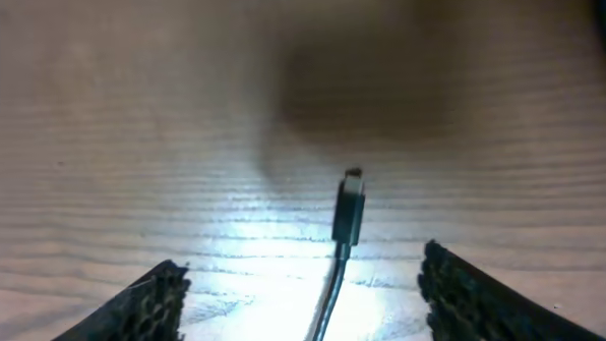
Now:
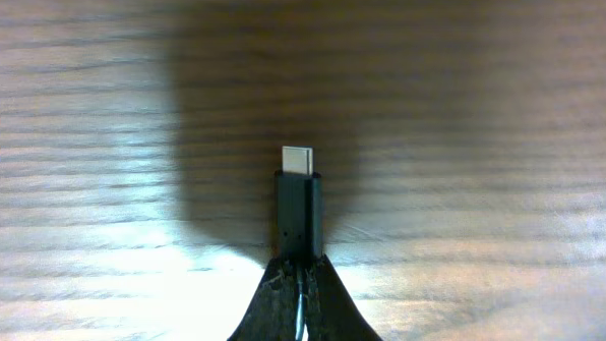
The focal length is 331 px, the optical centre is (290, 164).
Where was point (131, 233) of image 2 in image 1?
[241, 229]
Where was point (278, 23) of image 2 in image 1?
[328, 114]
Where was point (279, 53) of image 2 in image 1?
[329, 128]
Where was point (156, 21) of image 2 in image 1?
[269, 114]
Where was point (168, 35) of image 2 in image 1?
[274, 120]
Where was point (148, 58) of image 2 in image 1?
[263, 131]
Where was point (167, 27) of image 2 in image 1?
[274, 117]
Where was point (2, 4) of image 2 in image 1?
[202, 108]
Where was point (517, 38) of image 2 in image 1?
[462, 118]
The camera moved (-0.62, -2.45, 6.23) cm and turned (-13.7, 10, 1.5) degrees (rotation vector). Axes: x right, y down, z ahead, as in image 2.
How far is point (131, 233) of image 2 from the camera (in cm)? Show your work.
Same point in image 1: (241, 229)
Lens distortion: small
Corrected for the turn = (241, 229) rotated by (13.7, -10, -1.5) degrees = (182, 152)
Disparity in y = 152 - 233 = -81 px
Pixels from centre = 152 - 164 = -12 px
Depth = (focal length * move down - pixels from centre * move ahead) / disparity = (331 * (-2.45) - (-12) * 6.23) / (-81) = (-810.95 - (-74.76)) / (-81) = -736.19 / (-81) = 9.1 cm
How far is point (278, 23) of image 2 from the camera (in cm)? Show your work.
Same point in image 1: (328, 114)
Lens distortion: small
Corrected for the turn = (328, 114) rotated by (13.7, -10, -1.5) degrees = (268, 28)
Disparity in x = 268 - 278 = -10 px
Pixels from centre = 268 - 290 = -22 px
Depth = (focal length * move right - pixels from centre * move ahead) / disparity = (331 * (-0.62) - (-22) * 6.23) / (-10) = (-205.22 - (-137.06)) / (-10) = -68.16 / (-10) = 6.8 cm
